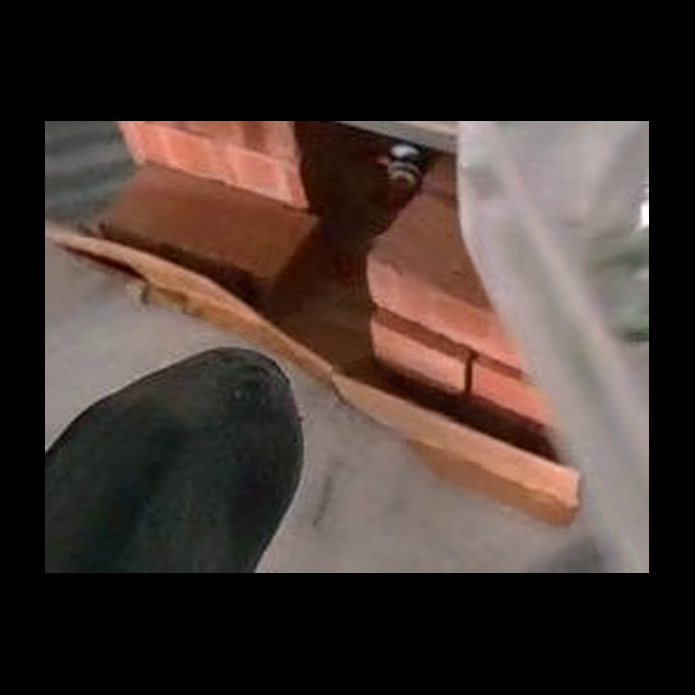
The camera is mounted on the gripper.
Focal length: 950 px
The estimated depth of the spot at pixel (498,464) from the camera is 79 cm.
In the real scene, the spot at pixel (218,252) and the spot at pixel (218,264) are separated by 1 cm, point to point.
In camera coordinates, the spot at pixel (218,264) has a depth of 92 cm.
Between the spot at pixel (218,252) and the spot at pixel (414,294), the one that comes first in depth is the spot at pixel (414,294).
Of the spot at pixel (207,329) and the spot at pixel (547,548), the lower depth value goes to the spot at pixel (547,548).
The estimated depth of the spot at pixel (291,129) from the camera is 86 cm.
